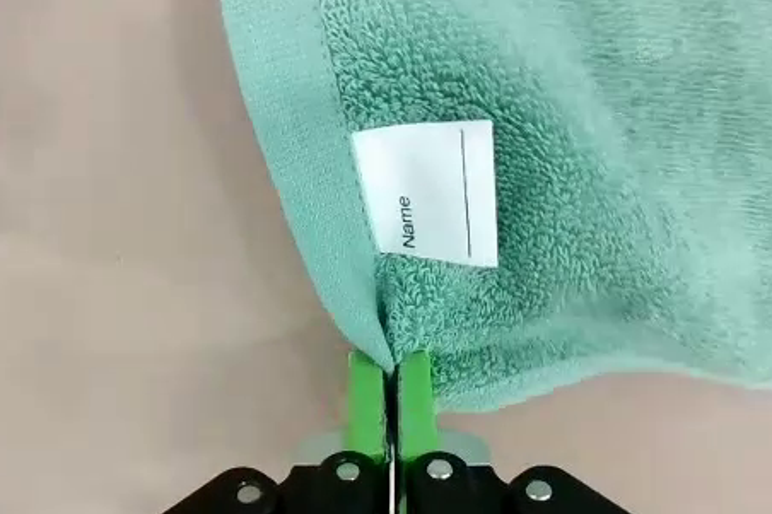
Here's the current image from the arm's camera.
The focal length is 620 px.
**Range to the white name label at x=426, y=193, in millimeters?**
~135 millimeters.

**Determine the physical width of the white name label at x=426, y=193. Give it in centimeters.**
~2.9 centimeters.

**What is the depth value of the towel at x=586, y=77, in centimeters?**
~13.8 centimeters.

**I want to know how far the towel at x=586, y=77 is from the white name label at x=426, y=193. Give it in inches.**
~1.9 inches.

